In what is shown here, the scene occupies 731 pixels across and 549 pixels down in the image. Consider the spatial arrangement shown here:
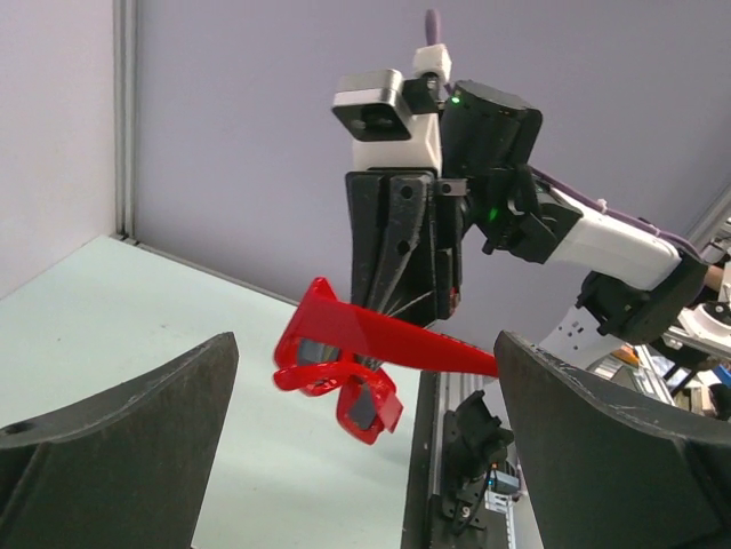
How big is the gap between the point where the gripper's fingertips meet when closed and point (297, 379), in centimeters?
6.0

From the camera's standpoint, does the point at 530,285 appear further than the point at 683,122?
Yes

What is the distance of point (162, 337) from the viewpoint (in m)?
0.748

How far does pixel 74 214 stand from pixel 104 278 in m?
0.130

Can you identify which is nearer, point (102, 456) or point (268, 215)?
point (102, 456)

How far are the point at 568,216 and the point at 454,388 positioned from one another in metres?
0.545

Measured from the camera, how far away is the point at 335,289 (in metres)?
0.974

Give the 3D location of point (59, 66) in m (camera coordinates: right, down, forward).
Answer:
(-0.471, -0.321, 0.672)

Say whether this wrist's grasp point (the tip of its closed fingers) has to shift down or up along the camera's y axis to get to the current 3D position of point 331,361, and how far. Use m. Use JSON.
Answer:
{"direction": "down", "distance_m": 0.021}

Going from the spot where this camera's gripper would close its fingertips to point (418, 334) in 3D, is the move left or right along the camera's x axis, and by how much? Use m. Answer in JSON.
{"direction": "right", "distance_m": 0.021}

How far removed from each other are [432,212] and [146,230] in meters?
0.889

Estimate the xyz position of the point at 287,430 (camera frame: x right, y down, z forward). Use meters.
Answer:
(-0.126, 0.233, 0.681)

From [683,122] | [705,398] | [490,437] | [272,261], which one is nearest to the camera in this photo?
[490,437]

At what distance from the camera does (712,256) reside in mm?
956

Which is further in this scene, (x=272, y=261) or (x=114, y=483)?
(x=272, y=261)

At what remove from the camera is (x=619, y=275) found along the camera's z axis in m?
0.470

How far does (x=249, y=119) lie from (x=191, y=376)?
792 mm

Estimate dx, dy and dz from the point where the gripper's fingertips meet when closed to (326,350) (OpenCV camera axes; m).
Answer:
(-0.018, 0.015, 0.054)

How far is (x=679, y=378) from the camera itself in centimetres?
174.3

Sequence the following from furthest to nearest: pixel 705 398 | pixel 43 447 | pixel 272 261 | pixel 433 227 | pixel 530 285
pixel 705 398
pixel 272 261
pixel 530 285
pixel 433 227
pixel 43 447

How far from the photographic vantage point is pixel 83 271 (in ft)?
2.671

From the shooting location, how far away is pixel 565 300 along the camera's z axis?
88.7 cm

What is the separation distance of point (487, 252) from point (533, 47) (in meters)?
0.448

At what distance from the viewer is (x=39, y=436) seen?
0.068 meters

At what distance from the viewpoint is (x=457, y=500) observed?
66.0 centimetres

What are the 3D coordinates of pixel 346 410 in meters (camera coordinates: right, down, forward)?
(-0.013, 0.077, 0.260)

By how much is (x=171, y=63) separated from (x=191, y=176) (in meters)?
0.208
